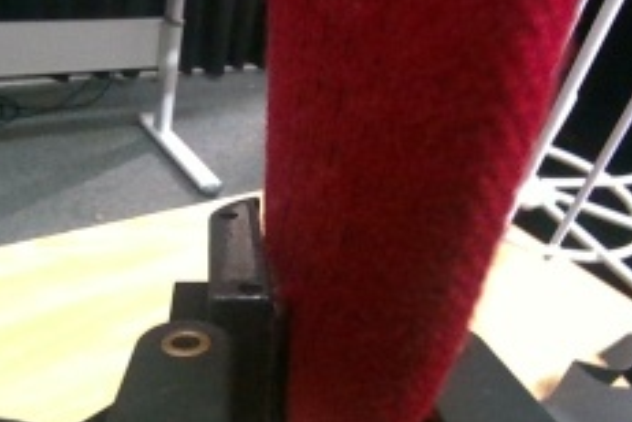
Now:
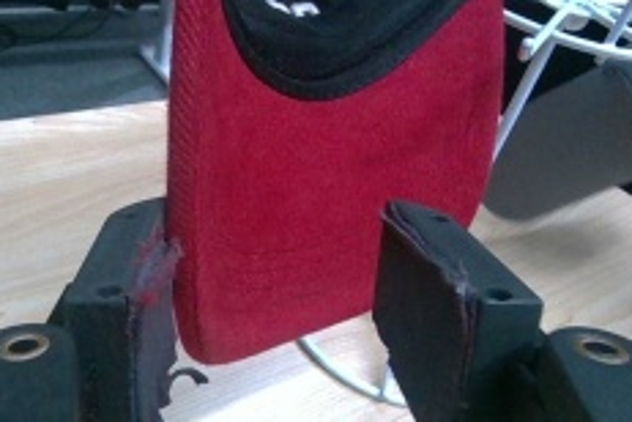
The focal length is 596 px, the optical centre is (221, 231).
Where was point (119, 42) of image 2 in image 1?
[119, 110]
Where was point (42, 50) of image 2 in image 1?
[45, 121]
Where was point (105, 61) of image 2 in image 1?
[106, 130]
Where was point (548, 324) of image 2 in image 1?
out of view
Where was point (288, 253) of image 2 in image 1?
moved
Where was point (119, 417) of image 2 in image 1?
on the gripper
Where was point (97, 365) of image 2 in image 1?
on the gripper
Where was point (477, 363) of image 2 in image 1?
on the gripper
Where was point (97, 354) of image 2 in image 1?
on the gripper
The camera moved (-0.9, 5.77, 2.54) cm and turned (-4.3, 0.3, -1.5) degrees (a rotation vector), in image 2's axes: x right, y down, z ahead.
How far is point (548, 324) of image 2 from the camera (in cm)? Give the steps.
In image 1: out of view, so can't triangulate
Estimated depth ≈ 39.4 cm
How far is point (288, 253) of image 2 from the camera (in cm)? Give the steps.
In image 1: it moved, so can't triangulate
Estimated depth ≈ 14.5 cm
